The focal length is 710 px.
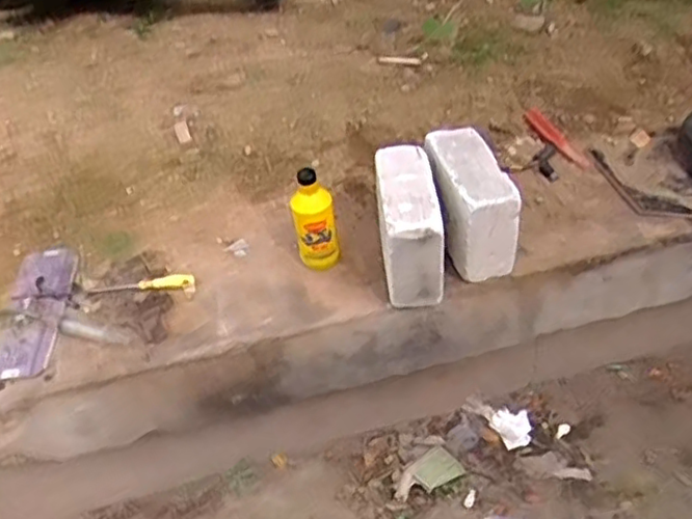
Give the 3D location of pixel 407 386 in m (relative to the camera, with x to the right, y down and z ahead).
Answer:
(0.143, 0.293, 1.631)

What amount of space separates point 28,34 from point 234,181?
2.538 ft

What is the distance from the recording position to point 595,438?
1.572 meters

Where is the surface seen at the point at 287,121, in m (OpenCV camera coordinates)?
(-0.129, -0.303, 1.556)

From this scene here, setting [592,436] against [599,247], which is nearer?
[599,247]

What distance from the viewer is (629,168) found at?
1437 millimetres

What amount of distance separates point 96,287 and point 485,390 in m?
0.916

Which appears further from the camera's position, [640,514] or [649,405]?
[649,405]

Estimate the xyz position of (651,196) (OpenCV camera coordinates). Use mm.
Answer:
(602, -124, 1392)

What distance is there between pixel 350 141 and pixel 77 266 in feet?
2.048

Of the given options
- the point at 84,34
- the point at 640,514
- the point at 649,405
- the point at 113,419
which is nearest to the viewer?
the point at 113,419

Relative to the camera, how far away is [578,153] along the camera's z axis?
4.896 ft

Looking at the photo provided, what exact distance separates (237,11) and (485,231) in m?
1.033

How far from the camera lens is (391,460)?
1.594 metres

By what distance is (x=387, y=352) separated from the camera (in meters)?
1.381

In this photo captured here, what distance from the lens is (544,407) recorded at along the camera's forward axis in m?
1.630

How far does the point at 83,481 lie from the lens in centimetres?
159.4

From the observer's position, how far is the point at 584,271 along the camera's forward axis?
136.4 cm

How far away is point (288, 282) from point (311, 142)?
1.155 ft

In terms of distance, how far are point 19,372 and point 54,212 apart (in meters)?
0.376

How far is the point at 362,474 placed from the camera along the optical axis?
5.226 feet

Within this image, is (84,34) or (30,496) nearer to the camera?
(30,496)

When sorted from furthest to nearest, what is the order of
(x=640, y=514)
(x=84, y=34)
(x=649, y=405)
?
(x=84, y=34) → (x=649, y=405) → (x=640, y=514)
